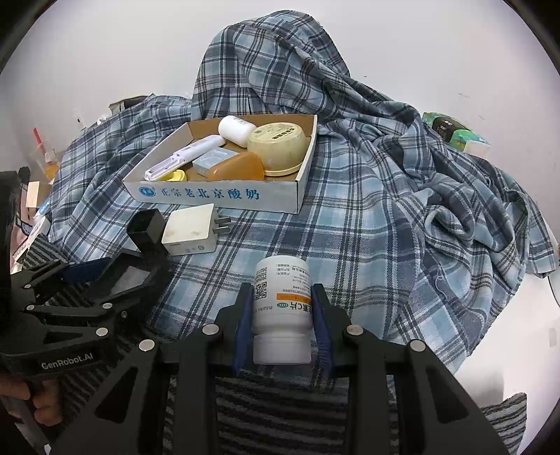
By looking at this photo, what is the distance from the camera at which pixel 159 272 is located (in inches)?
6.28

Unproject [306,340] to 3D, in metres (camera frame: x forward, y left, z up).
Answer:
(0.098, -0.014, -0.053)

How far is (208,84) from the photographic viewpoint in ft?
0.962

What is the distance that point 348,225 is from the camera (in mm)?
197

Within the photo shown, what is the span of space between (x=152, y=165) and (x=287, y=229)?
0.797 feet

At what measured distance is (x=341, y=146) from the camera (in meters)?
0.285

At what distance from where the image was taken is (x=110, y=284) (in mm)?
153

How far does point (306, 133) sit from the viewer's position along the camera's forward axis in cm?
31.7

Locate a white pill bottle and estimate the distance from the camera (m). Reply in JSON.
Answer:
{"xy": [282, 307], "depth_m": 0.100}

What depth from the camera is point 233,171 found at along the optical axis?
0.703 ft

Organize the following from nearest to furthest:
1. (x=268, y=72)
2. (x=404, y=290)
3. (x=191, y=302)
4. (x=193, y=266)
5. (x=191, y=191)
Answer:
(x=404, y=290) → (x=191, y=302) → (x=193, y=266) → (x=191, y=191) → (x=268, y=72)

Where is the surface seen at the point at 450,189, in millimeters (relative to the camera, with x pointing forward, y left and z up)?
(161, -170, 44)

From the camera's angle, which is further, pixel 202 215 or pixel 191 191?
pixel 191 191

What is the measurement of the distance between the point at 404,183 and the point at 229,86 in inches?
12.53

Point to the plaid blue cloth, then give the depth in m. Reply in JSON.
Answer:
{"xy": [385, 217], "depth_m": 0.181}

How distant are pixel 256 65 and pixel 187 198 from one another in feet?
0.781

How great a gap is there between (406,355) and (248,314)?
0.240ft

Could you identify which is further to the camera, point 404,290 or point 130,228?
point 130,228

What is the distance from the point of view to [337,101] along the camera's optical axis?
29.9cm
